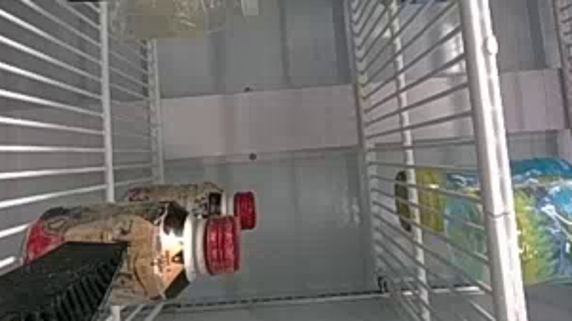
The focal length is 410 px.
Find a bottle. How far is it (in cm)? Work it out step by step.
Pixel: (183, 249)
Endpoints: (131, 204), (135, 303)
Span in pixels = sqrt((135 - 131)^2 + (303 - 204)^2) = 99 px
Physical span ≈ 6.2 cm
Distance from the camera = focal length * physical span / span in pixels = 410 * 6.2 / 99 = 25.7 cm
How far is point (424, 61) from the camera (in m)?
0.585
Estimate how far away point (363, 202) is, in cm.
55.9
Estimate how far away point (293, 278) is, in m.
0.549
